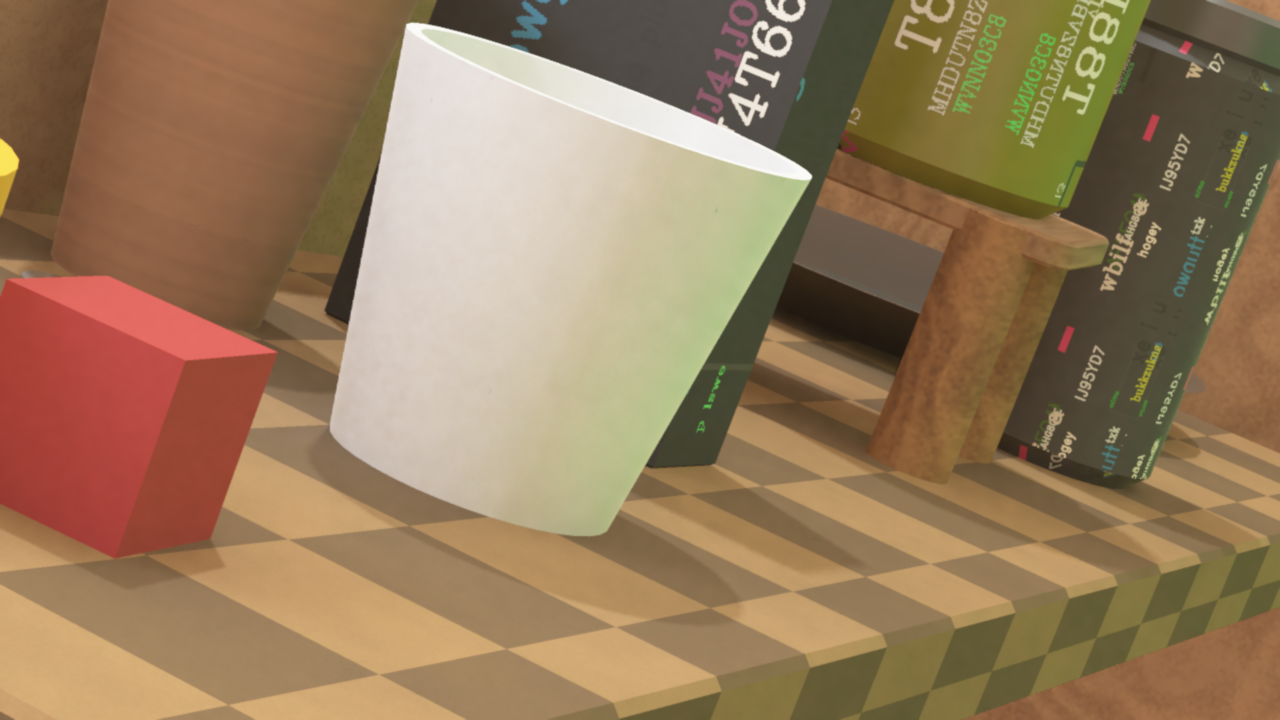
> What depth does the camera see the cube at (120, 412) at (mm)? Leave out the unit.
501
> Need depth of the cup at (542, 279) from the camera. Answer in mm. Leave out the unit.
609
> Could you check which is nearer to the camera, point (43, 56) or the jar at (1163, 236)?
point (43, 56)
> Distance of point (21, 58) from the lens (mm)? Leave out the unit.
733
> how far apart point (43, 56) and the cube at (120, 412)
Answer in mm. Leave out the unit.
256
